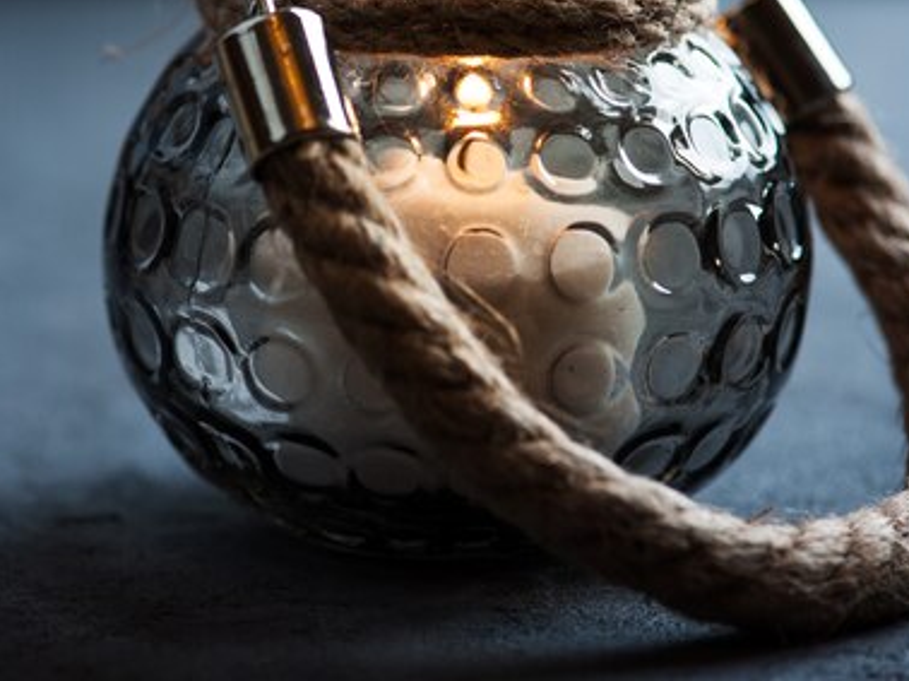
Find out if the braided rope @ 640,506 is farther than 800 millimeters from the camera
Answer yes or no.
No

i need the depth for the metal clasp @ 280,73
564 millimeters

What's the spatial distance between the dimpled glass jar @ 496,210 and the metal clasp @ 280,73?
46 millimeters

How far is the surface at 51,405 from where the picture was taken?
750 millimeters

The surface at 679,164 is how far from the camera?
592 millimeters

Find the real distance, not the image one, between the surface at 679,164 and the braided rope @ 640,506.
70 millimeters

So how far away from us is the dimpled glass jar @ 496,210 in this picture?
578 millimeters

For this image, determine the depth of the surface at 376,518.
598 millimeters

